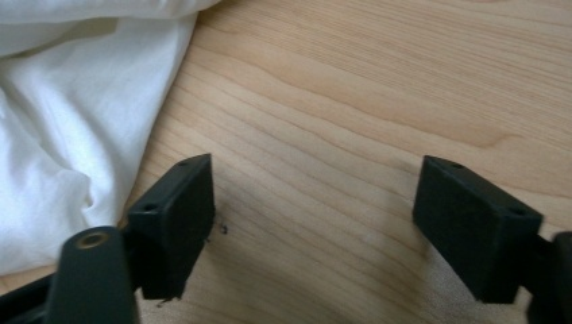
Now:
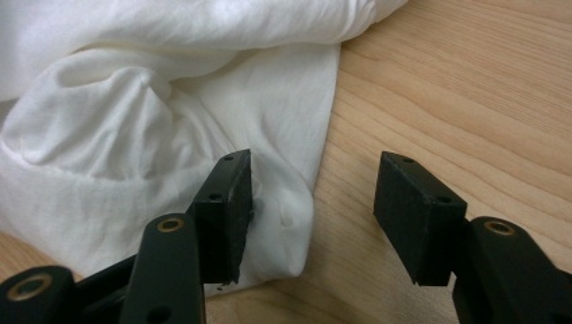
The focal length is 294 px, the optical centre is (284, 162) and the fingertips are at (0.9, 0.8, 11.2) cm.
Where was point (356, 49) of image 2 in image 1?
[214, 24]
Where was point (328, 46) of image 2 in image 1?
[172, 22]
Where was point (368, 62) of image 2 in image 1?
[226, 36]
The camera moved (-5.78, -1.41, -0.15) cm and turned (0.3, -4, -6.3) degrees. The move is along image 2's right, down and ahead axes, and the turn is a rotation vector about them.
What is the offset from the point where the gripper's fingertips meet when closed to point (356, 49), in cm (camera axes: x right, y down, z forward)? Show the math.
Match in image 1: (214, 24)
Lens distortion: small
Corrected for the turn = (214, 24) rotated by (-0.3, 4, 6.3) degrees = (251, 22)
Disparity in x = 251 - 356 = -105 px
Pixels from centre = 251 - 284 = -33 px
Depth = (focal length * move right - pixels from centre * move ahead) / disparity = (294 * (-5.78) - (-33) * (-0.15)) / (-105) = (-1699.32 - 4.95) / (-105) = -1704.27 / (-105) = 16.2 cm
Right of the camera = (x - centre x) * depth / focal length = (356 - 284) * 16.2 / 294 = 4.0 cm
Down from the camera = (y - centre y) * depth / focal length = (49 - 162) * 16.2 / 294 = -6.2 cm
From the fingertips = (right, down, depth) - fingertips = (4.0, -6.2, 16.2) - (0.9, 0.8, 11.2) = (3.1, -7.0, 5.0) cm
Between the fingers? no
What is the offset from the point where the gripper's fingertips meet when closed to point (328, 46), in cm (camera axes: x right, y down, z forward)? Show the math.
Match in image 1: (172, 22)
Lens distortion: small
Corrected for the turn = (172, 22) rotated by (-0.3, 4, 6.3) degrees = (211, 17)
Disparity in x = 211 - 328 = -117 px
Pixels from centre = 211 - 284 = -73 px
Depth = (focal length * move right - pixels from centre * move ahead) / disparity = (294 * (-5.78) - (-73) * (-0.15)) / (-117) = (-1699.32 - 10.95) / (-117) = -1710.27 / (-117) = 14.6 cm
Right of the camera = (x - centre x) * depth / focal length = (328 - 284) * 14.6 / 294 = 2.2 cm
Down from the camera = (y - centre y) * depth / focal length = (46 - 162) * 14.6 / 294 = -5.8 cm
From the fingertips = (right, down, depth) - fingertips = (2.2, -5.8, 14.6) - (0.9, 0.8, 11.2) = (1.3, -6.6, 3.4) cm
Between the fingers? no
